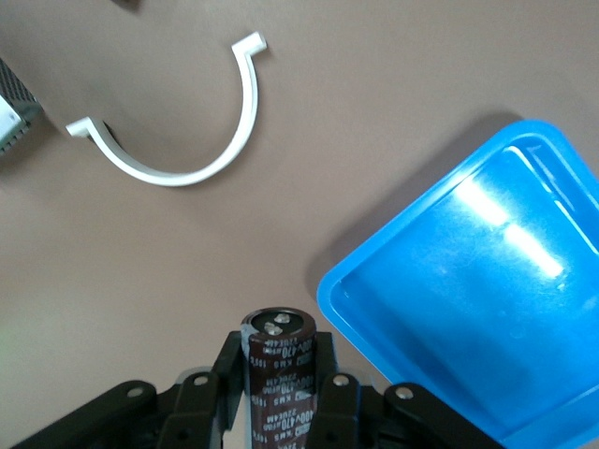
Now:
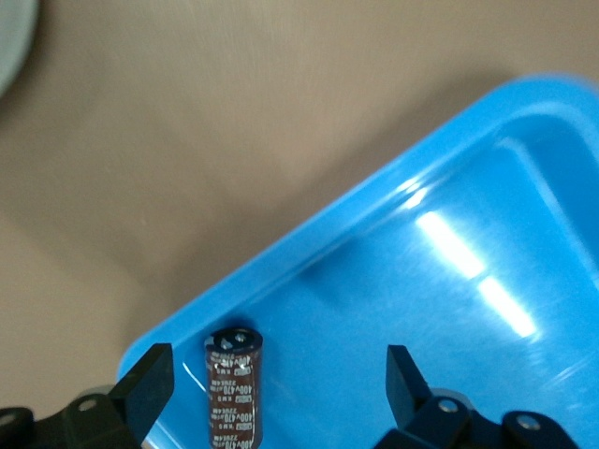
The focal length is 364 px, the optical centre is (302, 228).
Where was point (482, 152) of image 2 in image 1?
[499, 154]
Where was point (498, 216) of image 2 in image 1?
[510, 187]
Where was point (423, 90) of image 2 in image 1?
[464, 124]
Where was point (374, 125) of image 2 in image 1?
[439, 146]
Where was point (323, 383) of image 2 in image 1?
[418, 289]
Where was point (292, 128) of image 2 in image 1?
[394, 152]
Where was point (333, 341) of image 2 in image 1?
[423, 265]
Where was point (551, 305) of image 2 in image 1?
[543, 232]
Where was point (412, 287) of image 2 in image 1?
[465, 230]
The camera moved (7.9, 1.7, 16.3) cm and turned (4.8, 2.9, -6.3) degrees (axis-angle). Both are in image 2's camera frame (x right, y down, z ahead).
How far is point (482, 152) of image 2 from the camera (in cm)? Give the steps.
Same point in image 1: (499, 154)
Lens distortion: small
Corrected for the turn = (499, 154) rotated by (-4.8, -2.9, 6.3) degrees = (479, 207)
Parallax in y = 207 - 152 = 55 px
Pixels from centre = 207 - 228 = -21 px
Depth = (focal length * move down - pixels from centre * move ahead) / parallax = (364 * 1.7 - (-21) * 16.3) / 55 = (618.8 - (-342.3)) / 55 = 961.1 / 55 = 17.5 cm
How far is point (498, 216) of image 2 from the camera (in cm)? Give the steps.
Same point in image 1: (510, 187)
Lens distortion: small
Corrected for the turn = (510, 187) rotated by (-4.8, -2.9, 6.3) degrees = (487, 240)
Parallax in y = 240 - 216 = 24 px
Pixels from centre = 240 - 228 = 12 px
Depth = (focal length * move down - pixels from centre * move ahead) / parallax = (364 * 1.7 - 12 * 16.3) / 24 = (618.8 - 195.6) / 24 = 423.2 / 24 = 17.6 cm
